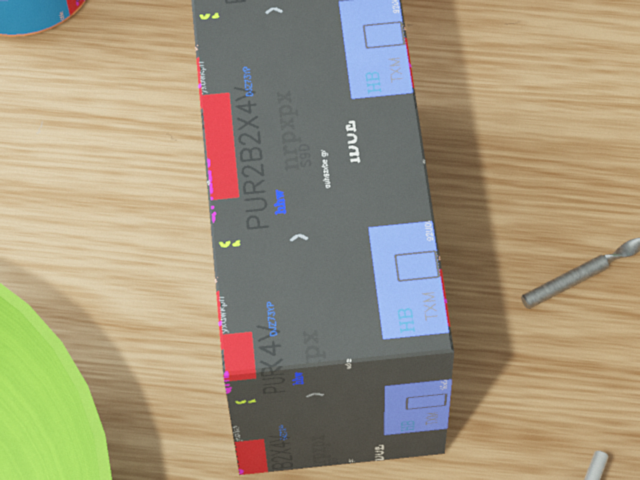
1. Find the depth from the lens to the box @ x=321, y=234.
52.5 centimetres.
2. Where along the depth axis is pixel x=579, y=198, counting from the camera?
61.3 centimetres.
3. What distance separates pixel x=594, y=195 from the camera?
61.3 centimetres.
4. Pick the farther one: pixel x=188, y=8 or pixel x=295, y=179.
Pixel x=188, y=8.
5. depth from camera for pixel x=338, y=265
52.0 centimetres.
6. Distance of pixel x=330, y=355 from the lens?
50.7 centimetres.
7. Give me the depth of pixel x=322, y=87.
54.8 centimetres.
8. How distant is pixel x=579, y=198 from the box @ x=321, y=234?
12.2 centimetres.
